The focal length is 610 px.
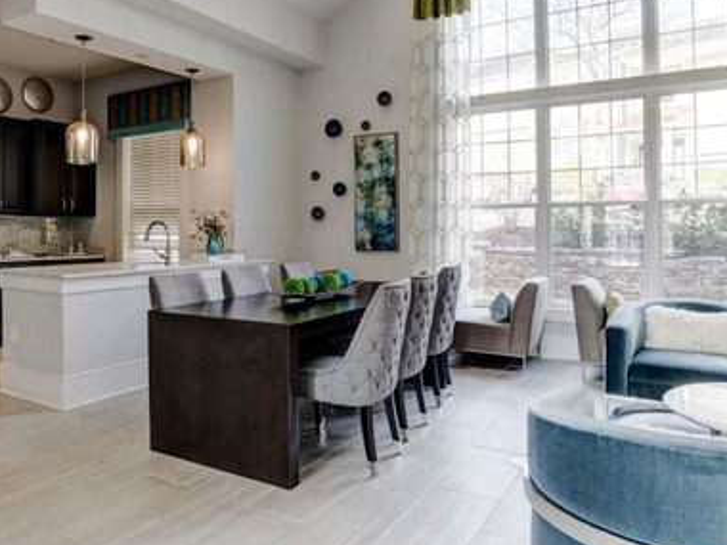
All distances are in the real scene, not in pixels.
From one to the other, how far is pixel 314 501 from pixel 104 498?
98 cm

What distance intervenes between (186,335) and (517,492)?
1.81 m

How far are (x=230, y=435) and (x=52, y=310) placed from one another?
1887 millimetres

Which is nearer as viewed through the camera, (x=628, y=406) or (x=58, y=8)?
(x=628, y=406)

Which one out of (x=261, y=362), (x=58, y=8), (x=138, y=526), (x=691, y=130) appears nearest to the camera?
(x=138, y=526)

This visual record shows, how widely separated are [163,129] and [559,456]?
587 centimetres

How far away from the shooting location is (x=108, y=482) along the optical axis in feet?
9.67

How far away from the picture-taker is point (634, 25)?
5.57m

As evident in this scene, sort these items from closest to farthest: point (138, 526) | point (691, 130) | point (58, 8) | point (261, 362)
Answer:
point (138, 526) < point (261, 362) < point (58, 8) < point (691, 130)

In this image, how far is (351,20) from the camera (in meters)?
6.51

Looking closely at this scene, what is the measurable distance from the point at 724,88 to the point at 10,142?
700 cm

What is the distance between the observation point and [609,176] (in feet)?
18.7

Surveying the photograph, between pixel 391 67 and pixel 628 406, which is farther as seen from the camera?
pixel 391 67

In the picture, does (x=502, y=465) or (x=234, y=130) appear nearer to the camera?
(x=502, y=465)

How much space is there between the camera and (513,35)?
237 inches

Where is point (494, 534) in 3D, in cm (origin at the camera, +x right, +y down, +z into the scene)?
(52, 107, 268)

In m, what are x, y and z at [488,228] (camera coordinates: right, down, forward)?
(1.20, -0.45, 6.22)

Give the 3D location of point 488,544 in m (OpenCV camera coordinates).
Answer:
(0.48, 1.07, 2.60)

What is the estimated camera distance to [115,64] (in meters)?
6.55

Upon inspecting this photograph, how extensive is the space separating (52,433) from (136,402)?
77 centimetres

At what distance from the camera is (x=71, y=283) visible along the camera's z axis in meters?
4.11

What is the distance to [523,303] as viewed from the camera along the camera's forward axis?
17.6 ft

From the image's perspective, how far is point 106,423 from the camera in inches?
151
